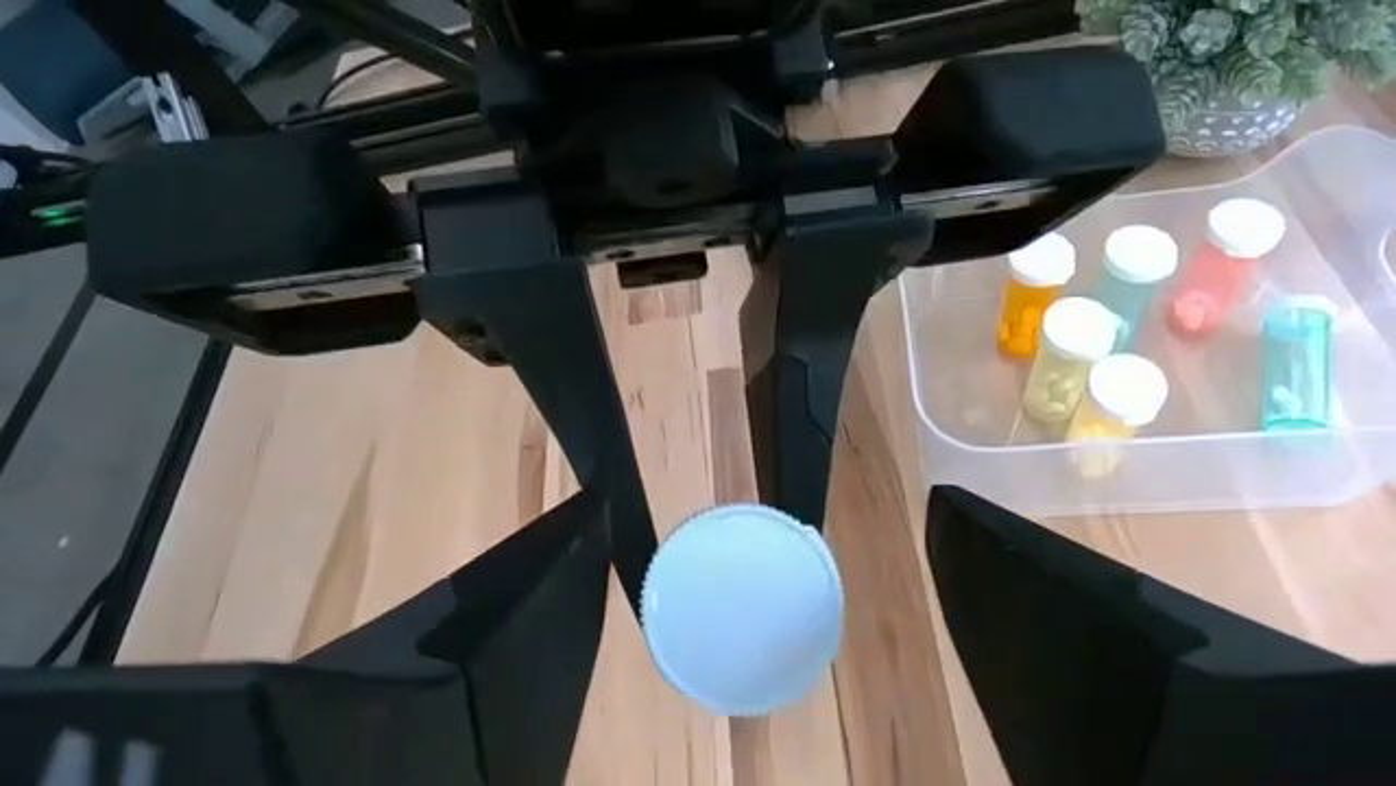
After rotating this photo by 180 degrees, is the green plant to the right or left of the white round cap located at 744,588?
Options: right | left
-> left
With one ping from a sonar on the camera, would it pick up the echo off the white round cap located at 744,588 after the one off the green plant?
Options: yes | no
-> no
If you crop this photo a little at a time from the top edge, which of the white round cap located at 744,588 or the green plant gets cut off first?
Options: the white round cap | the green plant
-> the green plant
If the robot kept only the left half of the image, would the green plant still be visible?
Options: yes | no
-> no
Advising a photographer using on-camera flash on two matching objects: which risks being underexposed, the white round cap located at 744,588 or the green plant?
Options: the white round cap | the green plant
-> the green plant
